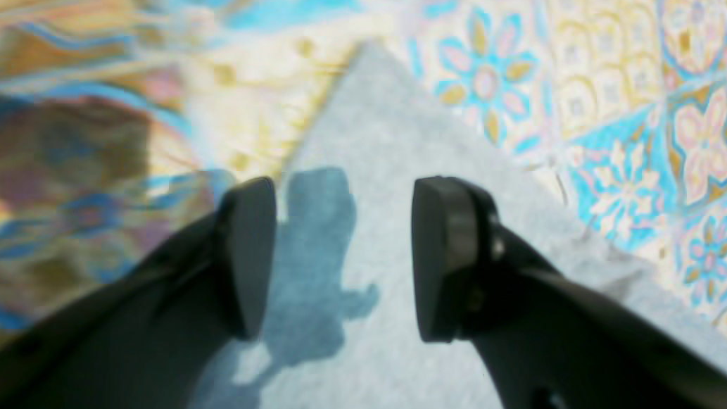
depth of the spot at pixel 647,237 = 25.7cm.
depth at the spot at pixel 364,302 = 17.4cm.
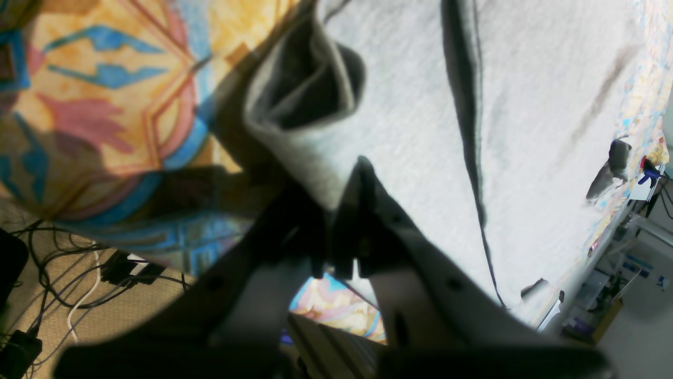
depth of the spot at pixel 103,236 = 8.9cm.
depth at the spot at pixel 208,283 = 6.2cm.
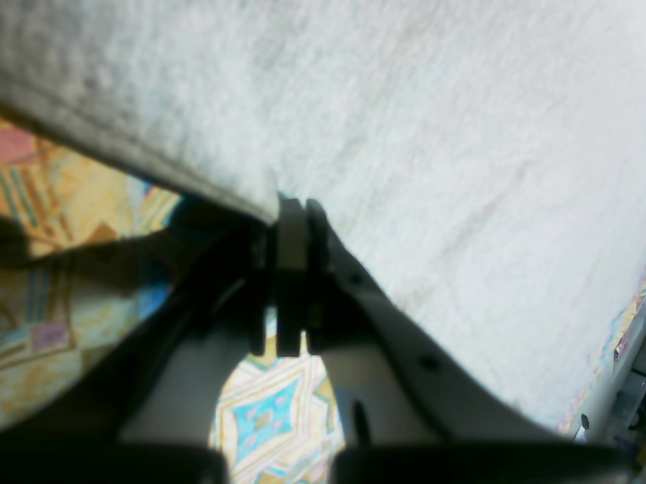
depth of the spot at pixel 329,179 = 12.2cm.
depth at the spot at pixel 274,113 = 10.1cm.
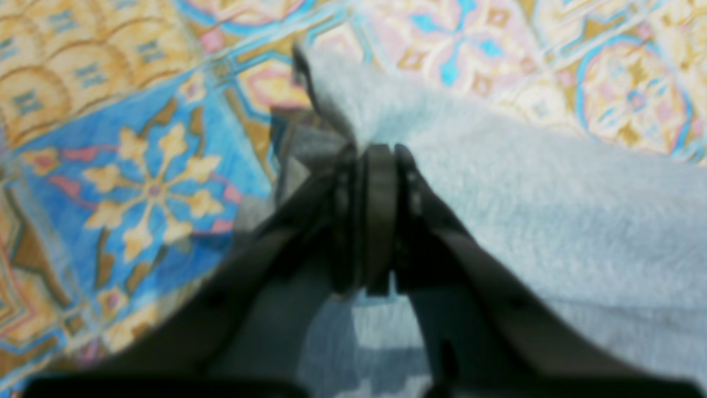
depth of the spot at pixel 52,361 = 15.5cm.
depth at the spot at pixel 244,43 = 17.4cm.
